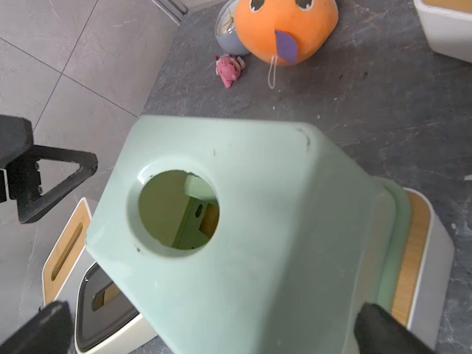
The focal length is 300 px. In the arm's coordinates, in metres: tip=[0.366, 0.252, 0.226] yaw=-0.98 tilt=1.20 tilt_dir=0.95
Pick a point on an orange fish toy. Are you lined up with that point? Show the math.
Orange fish toy: at (287, 12)
Spot straight below the gripper: (255, 322)
Error right in the picture: about -0.002 m
Error up in the picture: about 0.295 m
Picture right, in the arm's axes = (cos(yaw), sin(yaw)) = (cos(-0.98), sin(-0.98)) = (0.557, -0.830)
Picture up, in the arm's axes = (-sin(yaw), cos(yaw)) = (0.830, 0.557)
Move = error right * picture right + error up * picture up = -0.002 * (0.557, -0.830) + 0.295 * (0.830, 0.557) = (0.244, 0.166) m
Goal = tip + move = (0.366, 0.252) + (0.244, 0.166) = (0.610, 0.418) m
Length of the move = sqrt(0.244^2 + 0.166^2) = 0.295 m
Lined up (within 0.02 m)? 0.295 >= 0.02, so no
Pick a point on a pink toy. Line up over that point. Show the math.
Pink toy: at (229, 64)
Spot straight below the gripper: (255, 322)
Error right in the picture: about -0.129 m
Error up in the picture: about 0.355 m
Picture right, in the arm's axes = (cos(yaw), sin(yaw)) = (cos(-0.98), sin(-0.98)) = (0.557, -0.830)
Picture up, in the arm's axes = (-sin(yaw), cos(yaw)) = (0.830, 0.557)
Move = error right * picture right + error up * picture up = -0.129 * (0.557, -0.830) + 0.355 * (0.830, 0.557) = (0.223, 0.305) m
Goal = tip + move = (0.366, 0.252) + (0.223, 0.305) = (0.589, 0.557) m
Length of the move = sqrt(0.223^2 + 0.305^2) = 0.378 m
Lined up already (within 0.02 m)? 0.378 >= 0.02, so no
